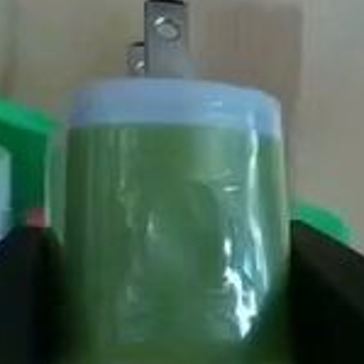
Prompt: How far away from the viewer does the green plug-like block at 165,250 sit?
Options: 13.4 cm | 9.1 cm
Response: 9.1 cm

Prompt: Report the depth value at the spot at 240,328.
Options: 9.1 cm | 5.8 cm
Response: 9.1 cm

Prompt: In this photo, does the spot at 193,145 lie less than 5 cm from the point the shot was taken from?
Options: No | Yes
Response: No

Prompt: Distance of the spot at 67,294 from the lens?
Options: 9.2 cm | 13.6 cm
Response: 9.2 cm

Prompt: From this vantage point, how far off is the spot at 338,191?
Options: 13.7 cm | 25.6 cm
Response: 25.6 cm

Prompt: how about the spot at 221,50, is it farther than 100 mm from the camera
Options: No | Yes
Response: Yes

